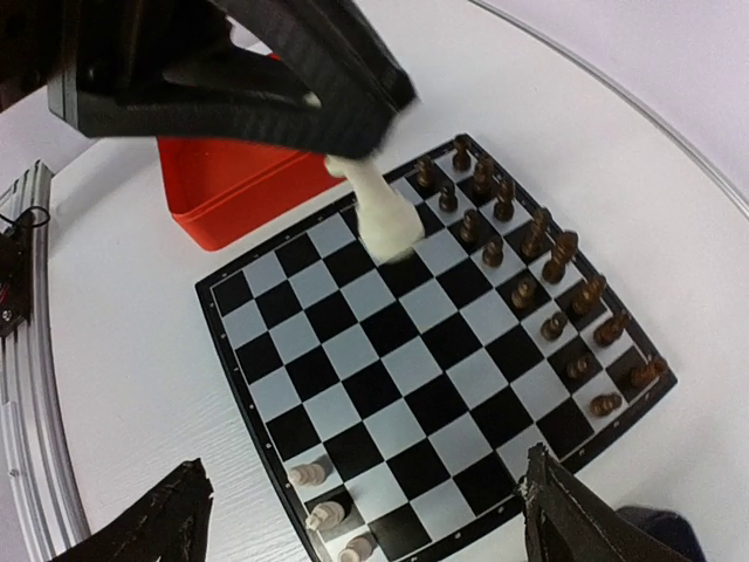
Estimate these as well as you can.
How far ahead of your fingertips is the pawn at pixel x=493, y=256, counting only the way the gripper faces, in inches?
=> ~7.8 in
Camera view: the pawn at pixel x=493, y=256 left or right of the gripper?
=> right
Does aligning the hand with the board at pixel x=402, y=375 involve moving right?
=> yes
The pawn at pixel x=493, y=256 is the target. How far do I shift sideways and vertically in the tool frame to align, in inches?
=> right: 3.7 in, down: 0.8 in
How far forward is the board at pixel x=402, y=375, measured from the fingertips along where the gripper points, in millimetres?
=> ~151 mm
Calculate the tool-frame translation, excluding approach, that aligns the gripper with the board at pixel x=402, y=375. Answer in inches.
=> right: 1.1 in, down: 3.5 in
